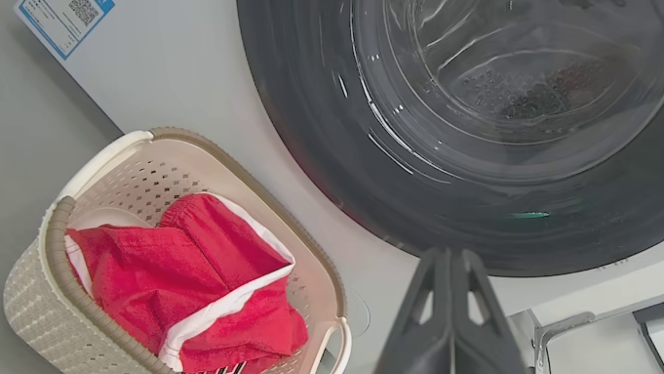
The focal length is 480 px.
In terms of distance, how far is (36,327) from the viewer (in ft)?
1.256

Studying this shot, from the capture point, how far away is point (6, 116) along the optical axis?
0.492m

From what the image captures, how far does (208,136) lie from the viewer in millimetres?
510

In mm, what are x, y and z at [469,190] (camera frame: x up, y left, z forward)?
(-4, -120, 407)

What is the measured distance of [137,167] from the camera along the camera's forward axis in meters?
0.450

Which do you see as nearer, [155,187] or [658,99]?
[658,99]

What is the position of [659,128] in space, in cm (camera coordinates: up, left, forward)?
(4.6, -25.6, 33.1)

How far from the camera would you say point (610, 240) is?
35.6 cm

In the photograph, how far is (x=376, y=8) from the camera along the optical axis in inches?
15.06

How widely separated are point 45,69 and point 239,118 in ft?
0.672

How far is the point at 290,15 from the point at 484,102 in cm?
17.4

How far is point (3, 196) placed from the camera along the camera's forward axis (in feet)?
1.528

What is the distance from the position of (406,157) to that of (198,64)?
0.693 feet

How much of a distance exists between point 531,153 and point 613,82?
89 millimetres

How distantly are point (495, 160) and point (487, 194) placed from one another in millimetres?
31

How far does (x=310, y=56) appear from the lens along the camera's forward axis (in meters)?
0.389

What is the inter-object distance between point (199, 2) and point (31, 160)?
214 millimetres

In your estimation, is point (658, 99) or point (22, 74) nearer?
point (658, 99)

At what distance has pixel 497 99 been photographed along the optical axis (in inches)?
15.59

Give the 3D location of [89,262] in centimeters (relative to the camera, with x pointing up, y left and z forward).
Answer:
(-5.7, 18.1, 41.2)
